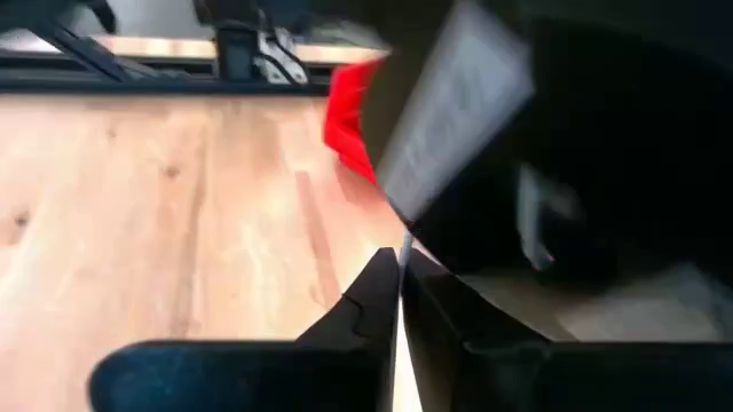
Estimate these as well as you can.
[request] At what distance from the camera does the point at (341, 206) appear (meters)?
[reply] 0.326m
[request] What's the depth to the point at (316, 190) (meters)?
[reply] 0.335m
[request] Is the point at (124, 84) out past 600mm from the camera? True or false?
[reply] false
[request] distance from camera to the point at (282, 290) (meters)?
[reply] 0.260m
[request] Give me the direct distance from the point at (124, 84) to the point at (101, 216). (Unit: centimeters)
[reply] 18.5cm
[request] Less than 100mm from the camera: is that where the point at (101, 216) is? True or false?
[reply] false
